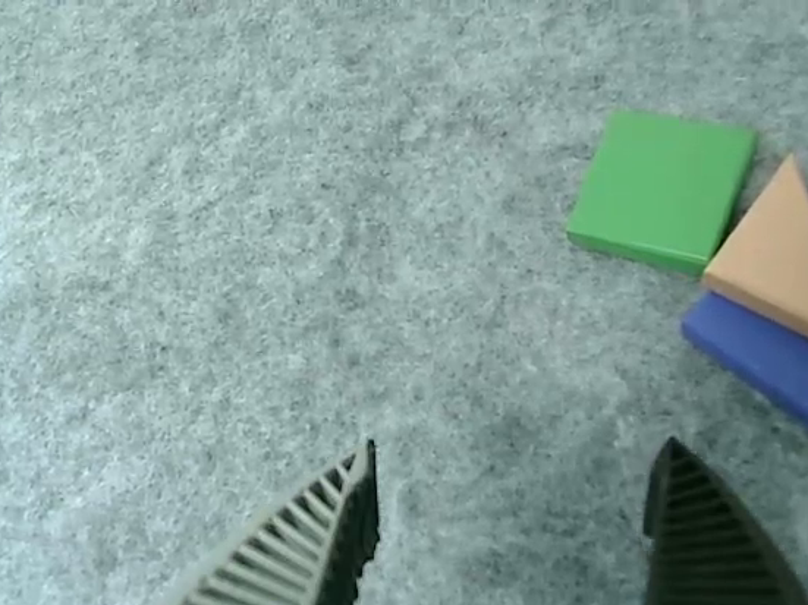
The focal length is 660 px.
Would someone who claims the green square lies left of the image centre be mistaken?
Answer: Yes
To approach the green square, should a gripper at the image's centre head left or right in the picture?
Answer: Right
